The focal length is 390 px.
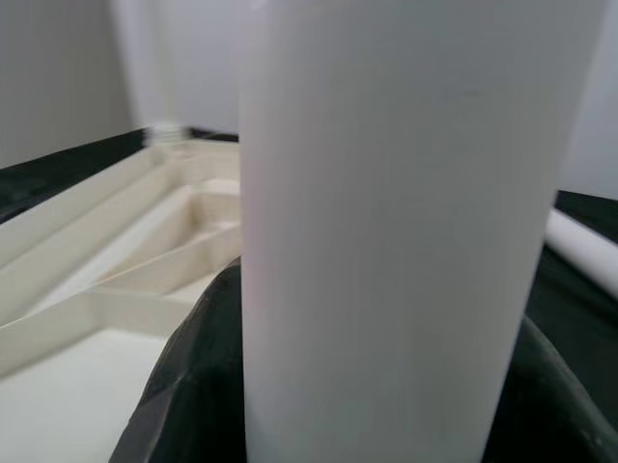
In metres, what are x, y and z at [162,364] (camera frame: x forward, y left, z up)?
(0.060, 0.022, -0.021)

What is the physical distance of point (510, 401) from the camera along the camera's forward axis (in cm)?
6.1

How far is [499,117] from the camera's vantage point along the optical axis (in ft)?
0.158

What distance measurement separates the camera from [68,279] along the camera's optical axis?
0.294 m

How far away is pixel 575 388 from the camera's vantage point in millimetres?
59

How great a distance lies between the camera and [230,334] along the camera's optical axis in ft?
0.201

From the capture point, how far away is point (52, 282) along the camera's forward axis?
0.939 ft

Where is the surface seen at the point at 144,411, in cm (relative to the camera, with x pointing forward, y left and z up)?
(5.4, 2.3, -2.6)

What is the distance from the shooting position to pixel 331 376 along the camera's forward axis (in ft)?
0.179

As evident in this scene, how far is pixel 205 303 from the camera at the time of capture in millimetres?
68

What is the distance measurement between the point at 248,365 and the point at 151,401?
0.014m

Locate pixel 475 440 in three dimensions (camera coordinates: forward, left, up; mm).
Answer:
(60, -26, -33)

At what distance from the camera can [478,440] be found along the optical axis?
60mm
